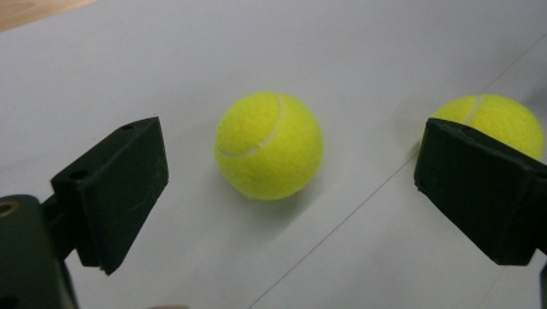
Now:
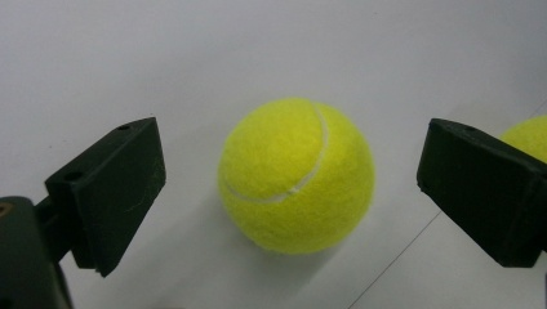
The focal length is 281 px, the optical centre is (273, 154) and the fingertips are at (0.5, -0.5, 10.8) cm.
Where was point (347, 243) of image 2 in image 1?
[315, 202]
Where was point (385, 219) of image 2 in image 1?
[344, 184]
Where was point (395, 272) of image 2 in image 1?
[352, 222]
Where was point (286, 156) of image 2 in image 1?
[255, 124]
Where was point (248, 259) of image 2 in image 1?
[240, 212]
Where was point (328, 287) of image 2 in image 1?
[300, 232]
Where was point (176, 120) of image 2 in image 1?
[180, 118]
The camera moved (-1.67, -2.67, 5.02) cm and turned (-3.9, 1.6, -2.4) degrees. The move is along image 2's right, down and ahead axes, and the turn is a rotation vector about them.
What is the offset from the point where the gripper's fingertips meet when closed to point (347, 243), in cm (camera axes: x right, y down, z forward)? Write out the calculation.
Same point in image 1: (315, 202)
Lens distortion: small
With the camera's turn undone = (315, 202) rotated by (3.9, -1.6, 2.4) degrees = (305, 184)
Shift in y = 184 - 243 = -59 px
Pixels from centre = 184 - 154 = 30 px
Depth = (focal length × move down - pixels from centre × move ahead) / shift = (281 × (-2.67) - 30 × 5.02) / (-59) = (-750.27 - 150.6) / (-59) = -900.87 / (-59) = 15.3 cm
Right of the camera = (x - centre x) × depth / focal length = (347 - 273) × 15.3 / 281 = 4.0 cm
Down from the camera = (y - centre y) × depth / focal length = (243 - 154) × 15.3 / 281 = 4.8 cm
From the fingertips = (right, down, depth) - fingertips = (4.0, 4.8, 15.3) - (0.5, -0.5, 10.8) = (3.5, 5.3, 4.5) cm
Between the fingers? no
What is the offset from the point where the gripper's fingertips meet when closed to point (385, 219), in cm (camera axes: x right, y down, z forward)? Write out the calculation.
Same point in image 1: (344, 184)
Lens distortion: small
With the camera's turn undone = (344, 184) rotated by (3.9, -1.6, 2.4) degrees = (334, 167)
Shift in y = 167 - 219 = -52 px
Pixels from centre = 167 - 154 = 13 px
Depth = (focal length × move down - pixels from centre × move ahead) / shift = (281 × (-2.67) - 13 × 5.02) / (-52) = (-750.27 - 65.26) / (-52) = -815.53 / (-52) = 15.7 cm
Right of the camera = (x - centre x) × depth / focal length = (385 - 273) × 15.7 / 281 = 6.3 cm
Down from the camera = (y - centre y) × depth / focal length = (219 - 154) × 15.7 / 281 = 3.6 cm
From the fingertips = (right, down, depth) - fingertips = (6.3, 3.6, 15.7) - (0.5, -0.5, 10.8) = (5.8, 4.1, 4.9) cm
Between the fingers? no
